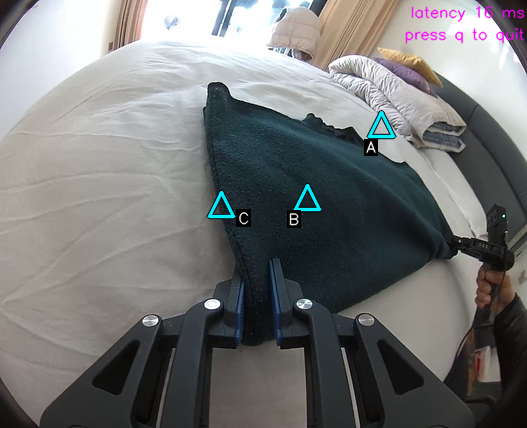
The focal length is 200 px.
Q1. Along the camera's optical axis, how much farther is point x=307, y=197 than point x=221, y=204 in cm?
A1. 3.2 centimetres.

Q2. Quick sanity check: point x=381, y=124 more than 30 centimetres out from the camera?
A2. Yes.

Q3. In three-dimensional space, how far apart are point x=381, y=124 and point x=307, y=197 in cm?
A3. 83.3 centimetres.

